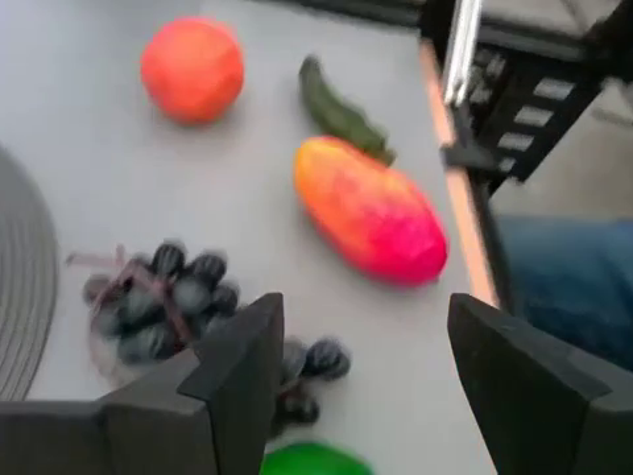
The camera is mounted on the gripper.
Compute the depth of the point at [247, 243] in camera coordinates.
~28.8 cm
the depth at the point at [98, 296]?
~21.2 cm
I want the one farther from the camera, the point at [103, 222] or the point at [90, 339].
the point at [103, 222]
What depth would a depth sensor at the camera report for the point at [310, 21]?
~47.2 cm
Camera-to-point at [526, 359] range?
~7.0 cm
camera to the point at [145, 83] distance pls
~31.7 cm
